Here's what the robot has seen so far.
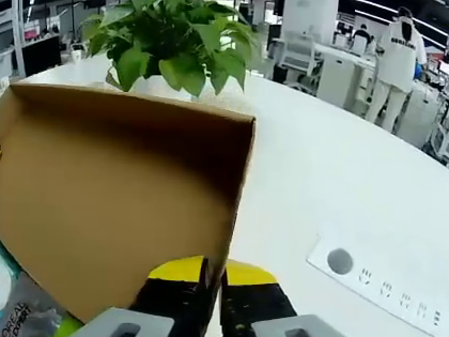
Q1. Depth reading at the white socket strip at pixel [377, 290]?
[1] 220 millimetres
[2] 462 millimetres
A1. 1

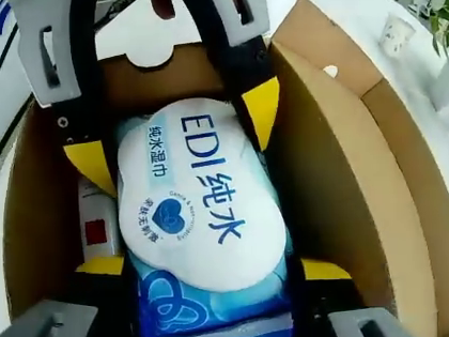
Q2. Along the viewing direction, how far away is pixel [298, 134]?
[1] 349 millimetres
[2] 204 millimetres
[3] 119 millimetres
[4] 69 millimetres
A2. 3

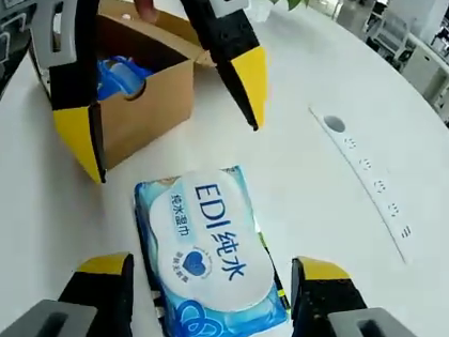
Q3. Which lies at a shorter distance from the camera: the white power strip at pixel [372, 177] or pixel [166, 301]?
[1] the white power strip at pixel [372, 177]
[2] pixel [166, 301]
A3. 2

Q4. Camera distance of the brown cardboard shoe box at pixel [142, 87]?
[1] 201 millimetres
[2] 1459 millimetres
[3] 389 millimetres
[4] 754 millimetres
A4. 1

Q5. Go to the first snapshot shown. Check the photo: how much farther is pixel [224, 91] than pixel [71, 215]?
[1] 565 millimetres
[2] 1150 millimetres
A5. 1

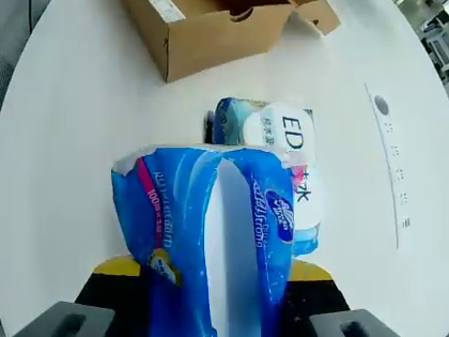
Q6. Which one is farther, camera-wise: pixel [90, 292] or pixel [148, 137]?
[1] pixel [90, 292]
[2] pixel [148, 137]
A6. 2

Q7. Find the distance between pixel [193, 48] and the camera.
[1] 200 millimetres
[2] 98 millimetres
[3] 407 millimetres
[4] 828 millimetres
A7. 1

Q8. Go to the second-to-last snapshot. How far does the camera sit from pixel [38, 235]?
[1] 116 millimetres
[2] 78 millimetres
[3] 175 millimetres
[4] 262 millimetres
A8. 3

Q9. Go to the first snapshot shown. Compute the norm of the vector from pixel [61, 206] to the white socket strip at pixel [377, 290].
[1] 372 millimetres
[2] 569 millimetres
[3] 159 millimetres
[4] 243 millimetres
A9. 1

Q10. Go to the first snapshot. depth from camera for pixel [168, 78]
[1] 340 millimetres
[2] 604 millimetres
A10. 1

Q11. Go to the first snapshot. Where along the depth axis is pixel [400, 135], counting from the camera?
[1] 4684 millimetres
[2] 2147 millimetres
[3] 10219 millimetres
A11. 2

